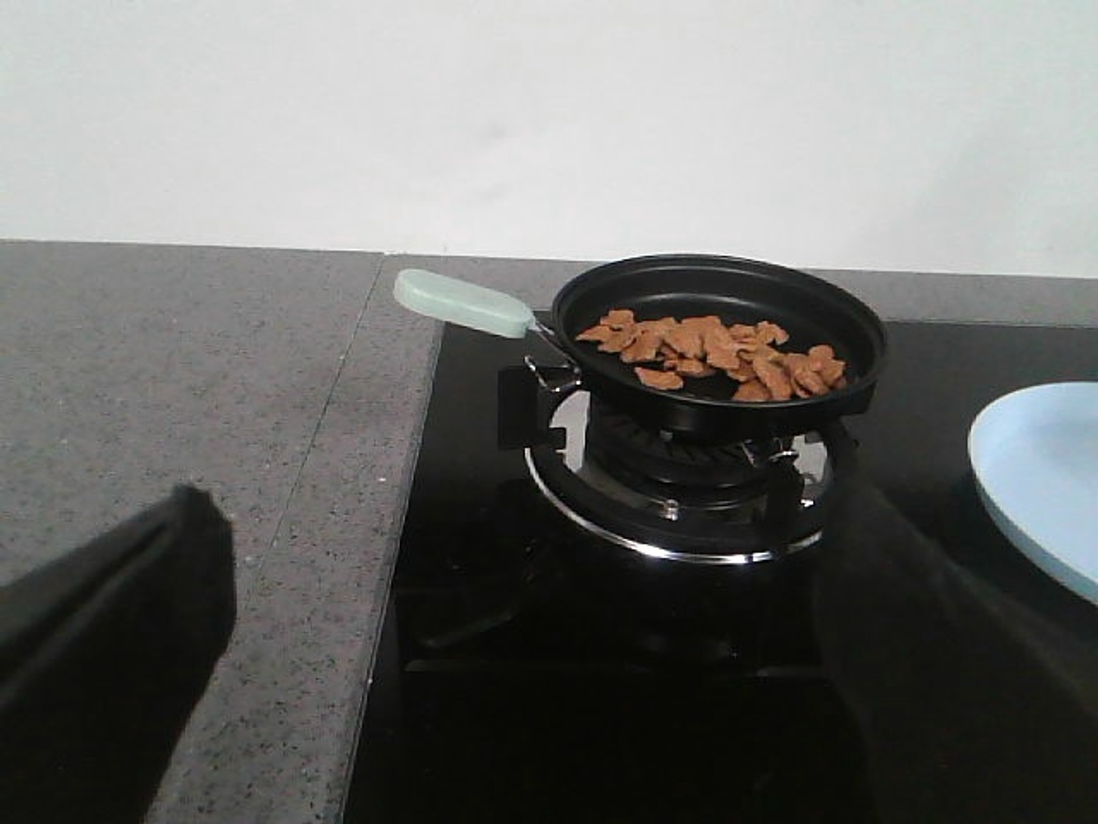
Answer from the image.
**Question:** After a left-right mirror of this image, would the part of the black frying pan at (x=738, y=290) sit in the left or right half?
**Answer:** left

**Question:** Would the black frying pan at (x=738, y=290) sit on the right once the photo is rotated through 180 degrees?
**Answer:** no

